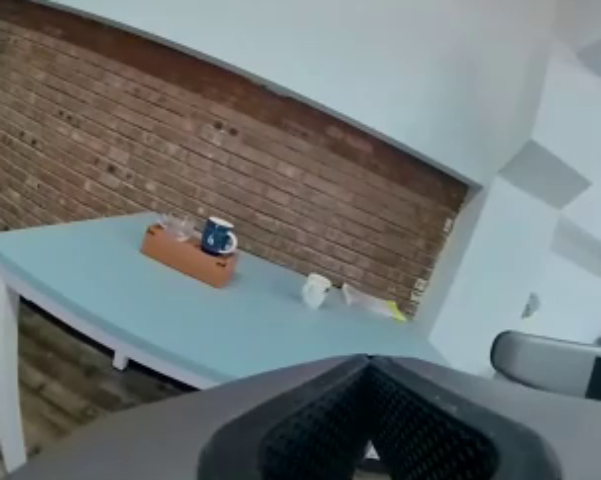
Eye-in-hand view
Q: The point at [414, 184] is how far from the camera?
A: Estimated at 121.5 cm.
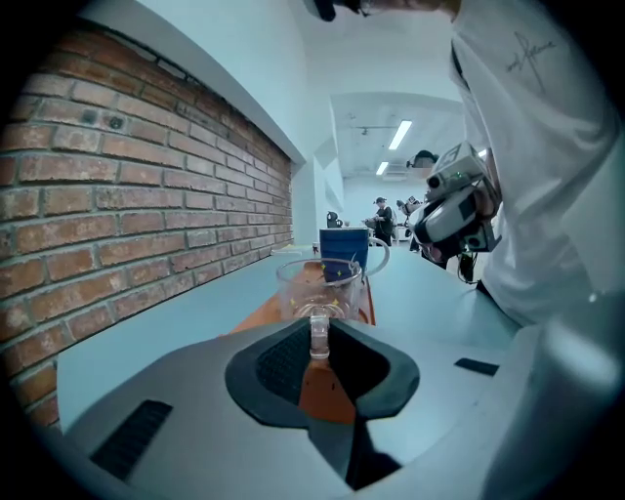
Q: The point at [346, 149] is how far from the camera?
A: Estimated at 343.5 cm.
